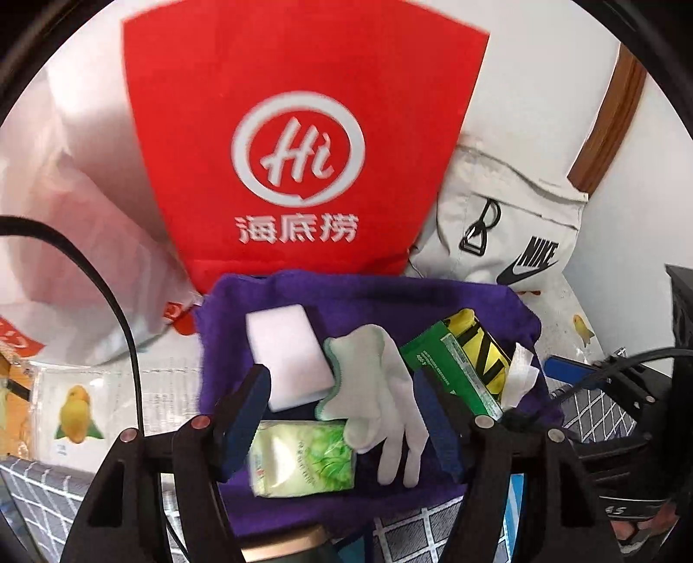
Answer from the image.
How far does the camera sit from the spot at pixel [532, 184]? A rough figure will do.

23 cm

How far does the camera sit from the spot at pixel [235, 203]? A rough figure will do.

17 cm

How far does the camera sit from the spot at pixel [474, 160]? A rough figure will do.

22 cm

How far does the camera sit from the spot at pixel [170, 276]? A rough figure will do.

23 cm

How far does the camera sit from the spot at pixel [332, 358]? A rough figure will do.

20 cm

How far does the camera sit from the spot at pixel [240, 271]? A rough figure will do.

24 cm

